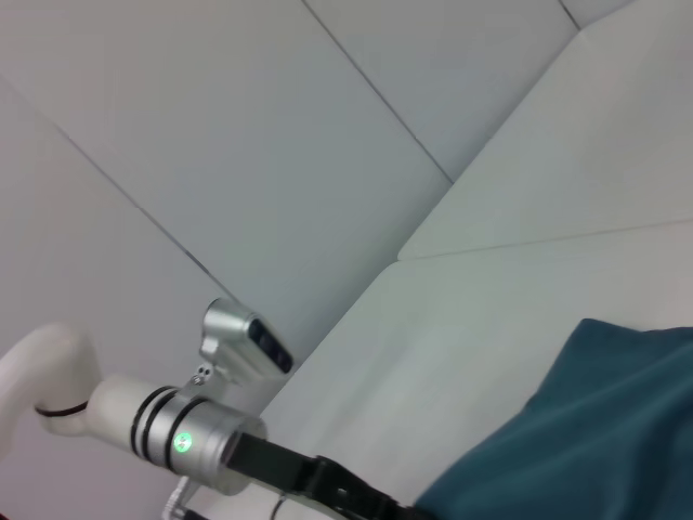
### The spot at pixel (628,441): more than 20 centimetres from the lens or not? (Y/N)
Y

### Seen from the camera, which is farther off, the spot at pixel (431,451) or the spot at pixel (158,263)?
The spot at pixel (158,263)

### Say how far the spot at pixel (340,246) is from the spot at pixel (628,441). Roughly is fine. Write numbers in words.
Sixty-eight centimetres

### Can you see whether the spot at pixel (300,392) or the spot at pixel (465,41) is farther from the camera?
The spot at pixel (465,41)

### From the camera, how far is the spot at pixel (489,177)? Roughly is fine. Write numbers in words.
Ninety-eight centimetres

### How far into the scene is the spot at pixel (340,246), counting from the camera? Roughly is fine. Write numbers in words.
One hundred three centimetres

